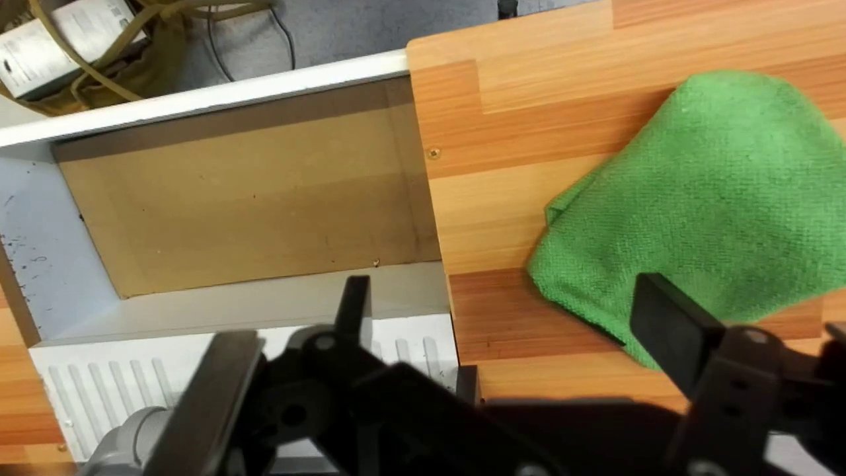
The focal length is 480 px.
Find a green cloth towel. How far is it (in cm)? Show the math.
Pixel: (712, 207)
Edge pixels: (628, 144), (777, 309)
Apparent span = sqrt((777 - 628)^2 + (309 - 144)^2) = 222 px
Actual span ≈ 9.8 cm
Distance from the camera = focal length * actual span / apparent span = 480 * 9.8 / 222 = 21.2 cm
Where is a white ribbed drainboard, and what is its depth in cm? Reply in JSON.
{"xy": [107, 379], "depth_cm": 37.0}
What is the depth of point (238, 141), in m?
0.385
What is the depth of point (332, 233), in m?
0.408
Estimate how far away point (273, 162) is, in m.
0.389
